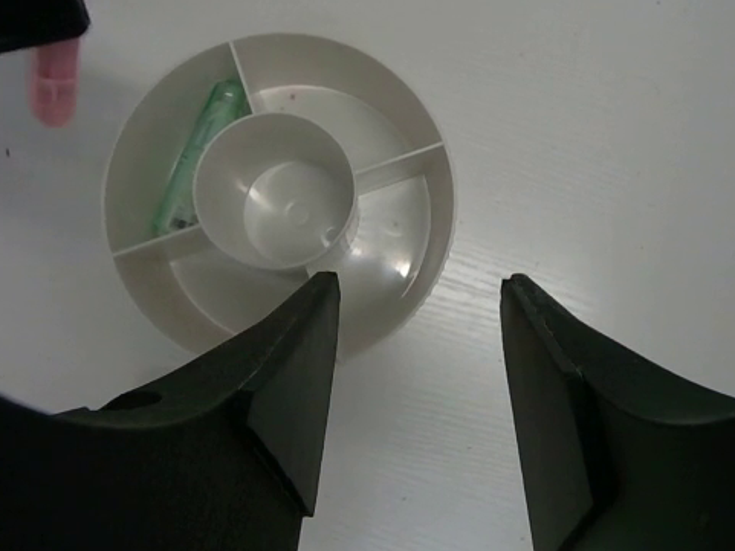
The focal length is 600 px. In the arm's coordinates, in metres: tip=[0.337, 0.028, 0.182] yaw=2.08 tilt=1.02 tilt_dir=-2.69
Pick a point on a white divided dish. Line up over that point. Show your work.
White divided dish: pixel (332, 180)
Going straight down, the gripper lands at: (389, 291)
Gap right in the image ≈ -0.026 m
Gap up in the image ≈ 0.043 m
Image right, in the arm's axes = (cos(yaw), sin(yaw)) = (cos(2.08), sin(2.08)) = (-0.487, 0.873)
Image up, in the arm's axes = (-sin(yaw), cos(yaw)) = (-0.873, -0.487)
Move = gap right · image right + gap up · image up = -0.026 · (-0.487, 0.873) + 0.043 · (-0.873, -0.487) = (-0.025, -0.044) m
New position = tip + move = (0.337, 0.028) + (-0.025, -0.044) = (0.312, -0.016) m
Distance to move = √((-0.025)² + (-0.044)²) = 0.051 m
Already lined up (within 0.02 m)? 0.051 ≥ 0.02, so no
